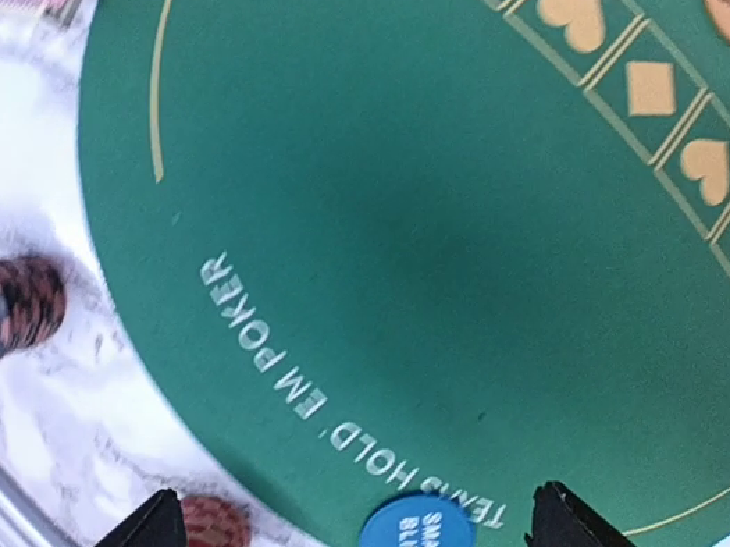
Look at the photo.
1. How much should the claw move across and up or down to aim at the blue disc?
2.5 centimeters right and 9.1 centimeters down
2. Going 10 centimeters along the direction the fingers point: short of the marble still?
no
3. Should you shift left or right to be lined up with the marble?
left
